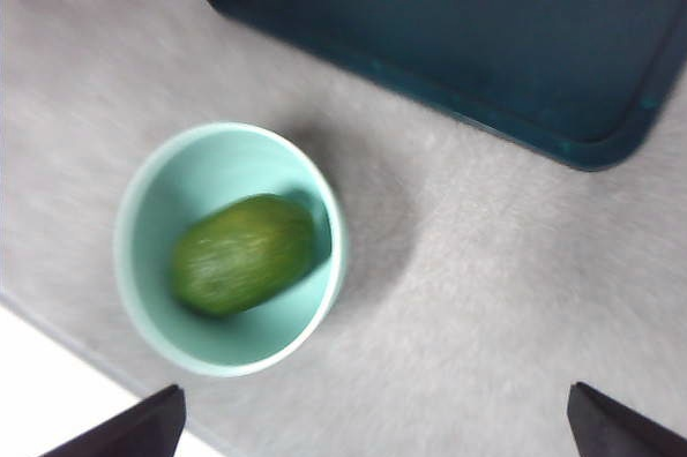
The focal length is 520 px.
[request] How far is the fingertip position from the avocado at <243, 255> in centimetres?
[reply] Around 15.4 cm.
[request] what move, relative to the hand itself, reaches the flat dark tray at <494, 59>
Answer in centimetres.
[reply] Right 6.0 cm, then up 7.9 cm, then forward 18.7 cm.
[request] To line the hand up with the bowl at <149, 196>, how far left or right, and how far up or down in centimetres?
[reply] Left 11.7 cm, then up 1.3 cm.
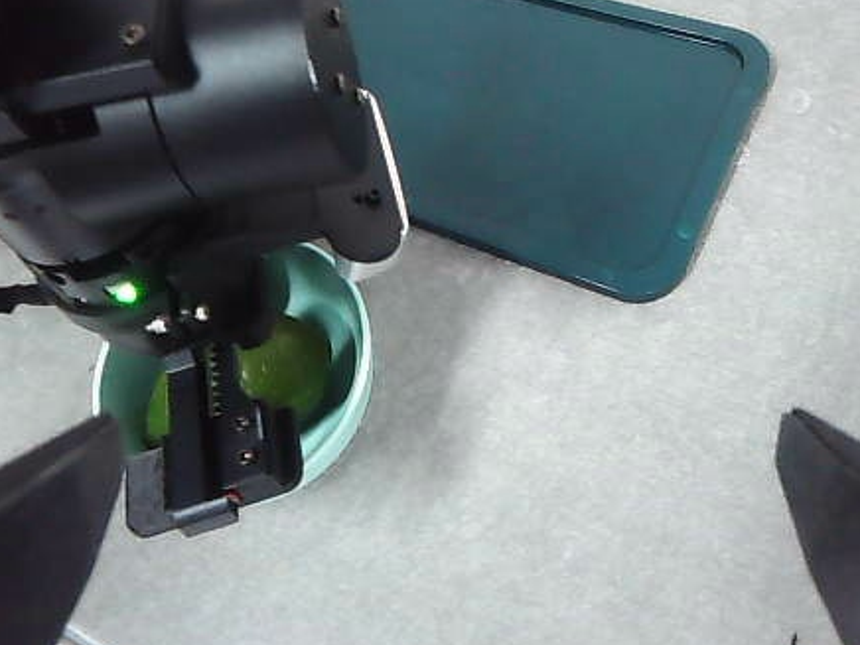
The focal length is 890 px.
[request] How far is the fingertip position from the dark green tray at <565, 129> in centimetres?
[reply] Around 35.1 cm.
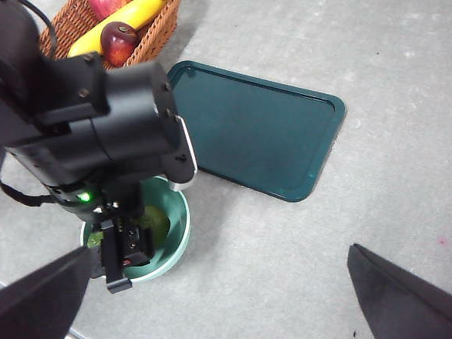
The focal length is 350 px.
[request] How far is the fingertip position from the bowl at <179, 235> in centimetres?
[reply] Around 26.7 cm.
